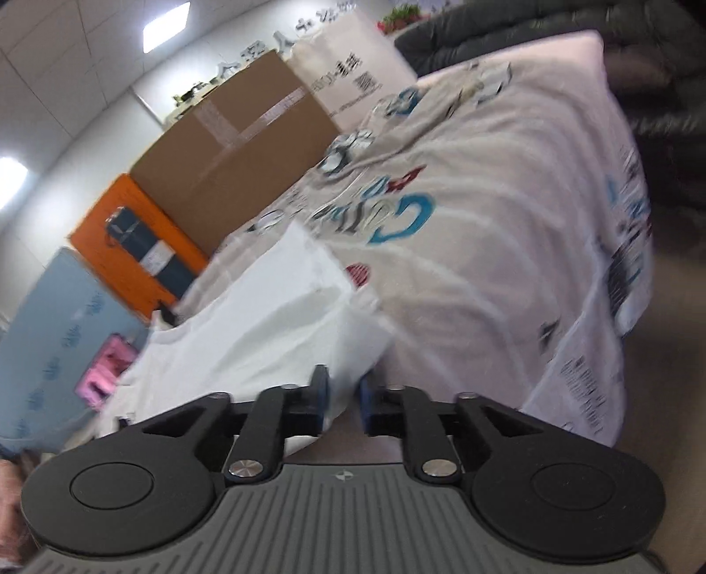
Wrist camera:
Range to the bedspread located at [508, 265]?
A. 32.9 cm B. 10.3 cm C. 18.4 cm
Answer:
C
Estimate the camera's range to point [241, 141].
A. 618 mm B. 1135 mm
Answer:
A
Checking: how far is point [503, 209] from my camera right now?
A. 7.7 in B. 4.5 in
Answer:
A
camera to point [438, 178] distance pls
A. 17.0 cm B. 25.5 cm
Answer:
B
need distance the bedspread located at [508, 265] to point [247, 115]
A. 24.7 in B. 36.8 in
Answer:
A
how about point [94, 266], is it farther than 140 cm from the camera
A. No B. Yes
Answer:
A
